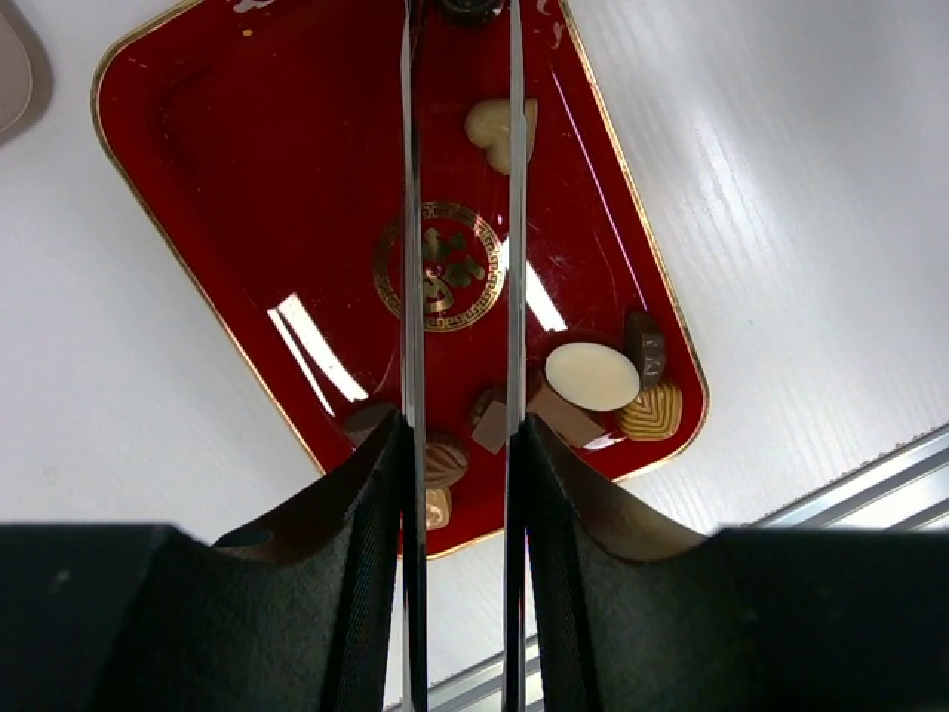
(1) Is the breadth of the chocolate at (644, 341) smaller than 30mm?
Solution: Yes
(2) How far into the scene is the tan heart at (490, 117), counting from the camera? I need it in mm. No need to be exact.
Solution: Roughly 214mm
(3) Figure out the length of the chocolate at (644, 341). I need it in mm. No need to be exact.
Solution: Roughly 30mm
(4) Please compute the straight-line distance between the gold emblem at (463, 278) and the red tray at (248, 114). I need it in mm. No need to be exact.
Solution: Roughly 103mm
